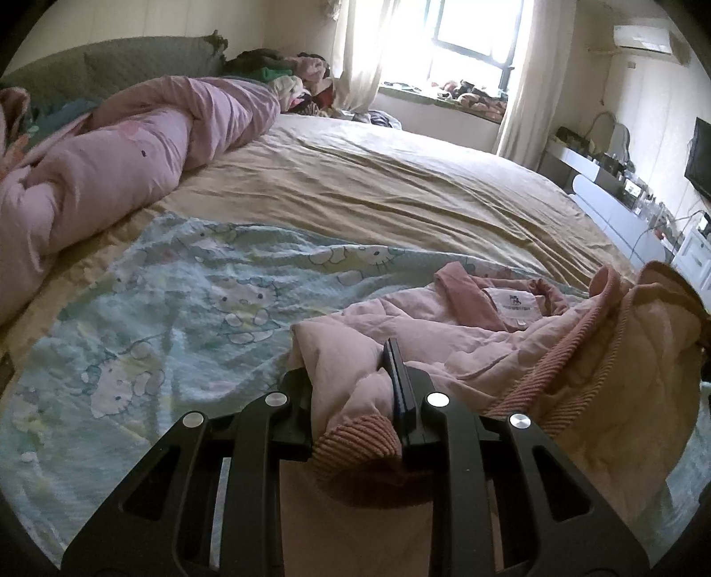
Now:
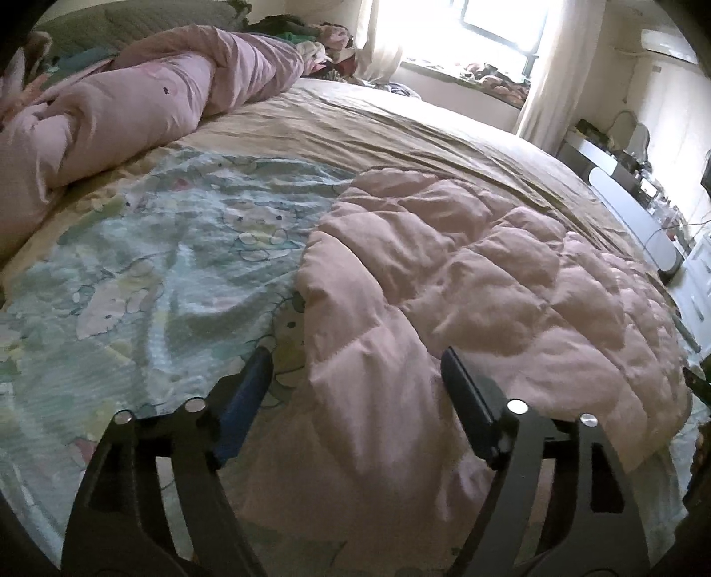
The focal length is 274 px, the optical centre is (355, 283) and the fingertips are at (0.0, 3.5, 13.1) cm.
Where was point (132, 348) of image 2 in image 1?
[145, 429]
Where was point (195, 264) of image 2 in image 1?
[189, 347]
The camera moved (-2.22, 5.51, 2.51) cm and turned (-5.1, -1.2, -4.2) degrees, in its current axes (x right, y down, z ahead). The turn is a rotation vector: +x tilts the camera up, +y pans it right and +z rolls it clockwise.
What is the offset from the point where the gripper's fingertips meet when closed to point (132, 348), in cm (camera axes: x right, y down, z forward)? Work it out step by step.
Match in image 1: (145, 429)
Lens distortion: too large to triangulate
Estimated depth: about 16.6 cm
Right of the camera: about -18.4 cm
Down from the camera: about 5.4 cm
Offset = (right, down, depth) - fingertips = (-18.4, 5.4, 16.6) - (0.0, 3.5, 13.1) = (-18.4, 1.9, 3.5) cm
Would closing now pinch that exact spot? no
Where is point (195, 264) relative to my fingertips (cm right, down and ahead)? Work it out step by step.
Match in image 1: (189, 347)
Lens distortion: too large to triangulate
Estimated depth: about 24.3 cm
Right of the camera: about -16.1 cm
Down from the camera: about -1.9 cm
Offset = (right, down, depth) - fingertips = (-16.1, -1.9, 24.3) - (0.0, 3.5, 13.1) = (-16.1, -5.4, 11.2) cm
Would closing now pinch that exact spot? no
